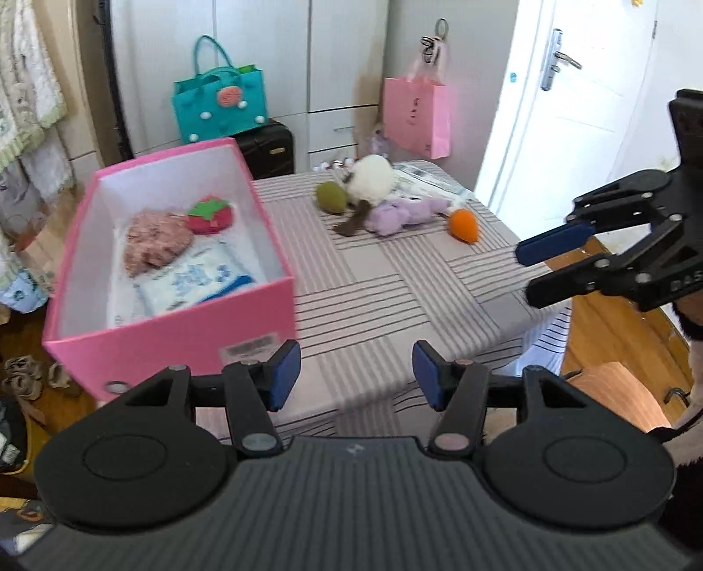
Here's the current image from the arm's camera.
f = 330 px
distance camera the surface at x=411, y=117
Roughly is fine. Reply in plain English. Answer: 1.08 meters, roughly.
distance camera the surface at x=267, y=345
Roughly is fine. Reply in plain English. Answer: 0.26 meters, roughly.
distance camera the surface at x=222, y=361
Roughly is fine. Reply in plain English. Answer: 0.25 meters, roughly.
